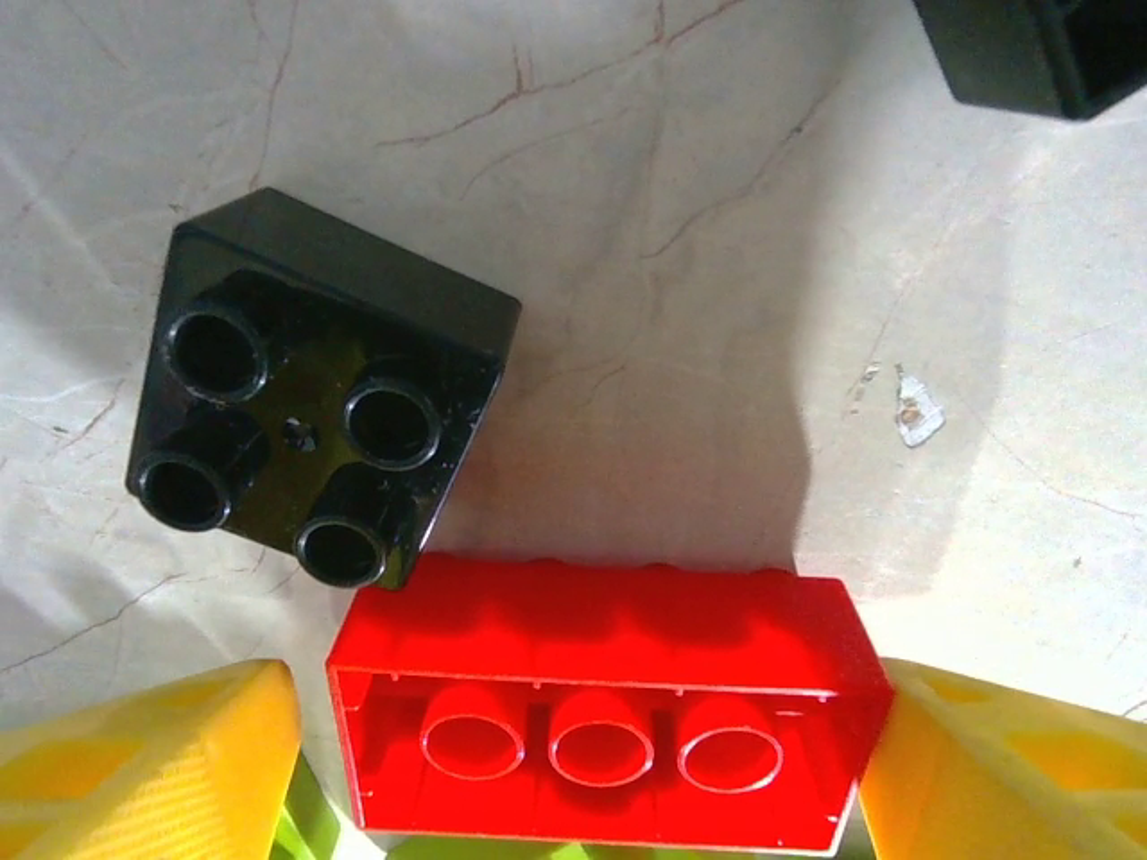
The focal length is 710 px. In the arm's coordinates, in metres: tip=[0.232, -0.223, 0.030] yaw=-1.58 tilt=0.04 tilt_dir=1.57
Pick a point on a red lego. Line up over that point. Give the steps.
Red lego: at (540, 699)
Going straight down, the gripper lands at: (569, 698)
Offset right in the image ≈ -0.004 m
Offset up in the image ≈ 0.000 m
Image right, in the arm's axes = (cos(yaw), sin(yaw)) = (cos(-1.58), sin(-1.58)) = (-0.009, -1.000)
Image up, in the arm's axes = (-sin(yaw), cos(yaw)) = (1.000, -0.009)
Move = offset right · image right + offset up · image up = -0.004 · (-0.009, -1.000) + 0.000 · (1.000, -0.009) = (0.000, 0.004) m
Target = tip + move = (0.232, -0.223) + (0.000, 0.004) = (0.232, -0.219) m
Length of the move = √(0.000² + 0.004²) = 0.004 m
Lined up before the move (within 0.02 m)? 0.004 < 0.02, so yes
